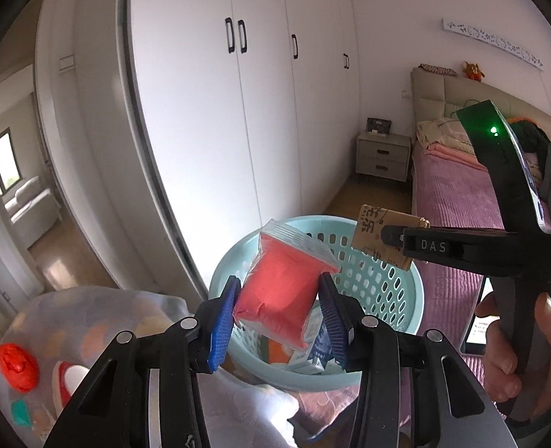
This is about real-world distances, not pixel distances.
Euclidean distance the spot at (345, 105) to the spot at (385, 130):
0.6 m
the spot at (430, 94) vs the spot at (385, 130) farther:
The spot at (385, 130)
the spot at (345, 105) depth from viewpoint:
1.5 m
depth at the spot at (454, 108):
1.2 m
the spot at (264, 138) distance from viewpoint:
0.8 m
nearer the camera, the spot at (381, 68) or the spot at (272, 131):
The spot at (272, 131)
